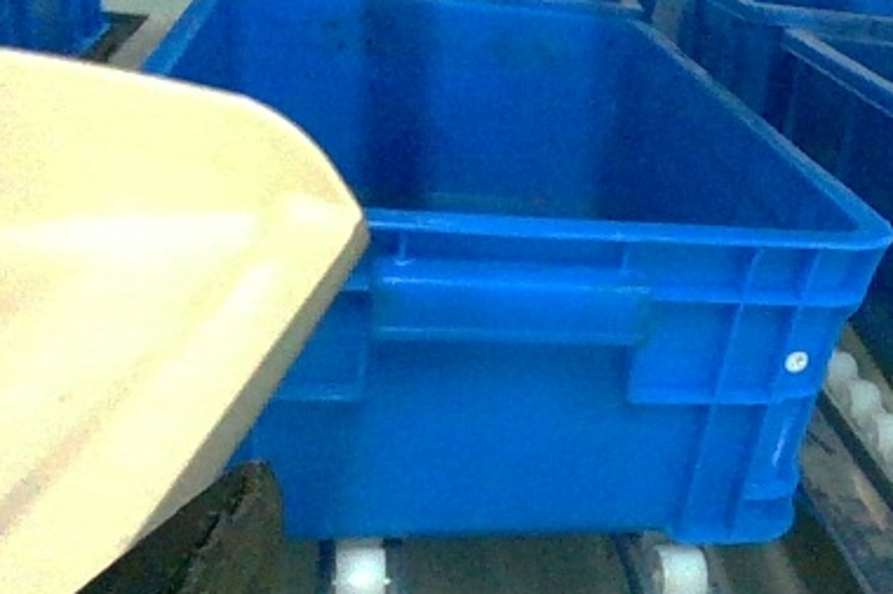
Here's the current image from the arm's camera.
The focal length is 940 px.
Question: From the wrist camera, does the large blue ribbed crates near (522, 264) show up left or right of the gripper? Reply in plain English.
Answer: Relative to my fingers, the large blue ribbed crates near (522, 264) are on my left.

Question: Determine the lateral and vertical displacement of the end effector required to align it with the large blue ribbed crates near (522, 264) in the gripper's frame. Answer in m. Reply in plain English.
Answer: To line the gripper up with the large blue ribbed crates near (522, 264) in its own frame, it should move 0.026 m left and 0.089 m down.

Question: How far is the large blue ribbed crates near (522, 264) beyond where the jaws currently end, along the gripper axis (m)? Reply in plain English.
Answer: Only counting the approach direction, the large blue ribbed crates near (522, 264) are forward of the fingertip plane by 0.231 m.

